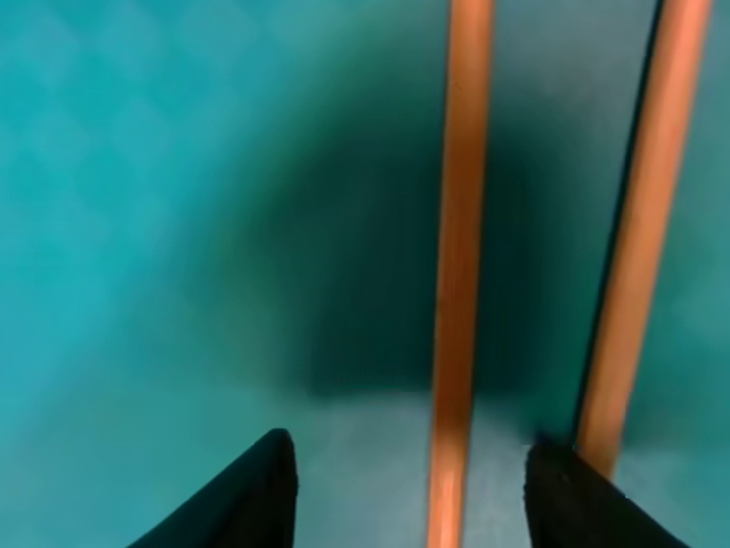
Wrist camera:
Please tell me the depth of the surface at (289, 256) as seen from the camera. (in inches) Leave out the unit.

4.3

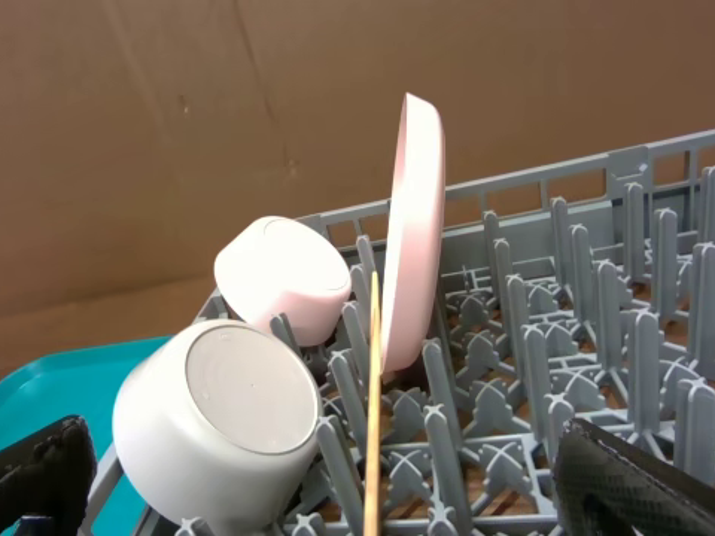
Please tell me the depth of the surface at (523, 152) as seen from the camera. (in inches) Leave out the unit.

22.3

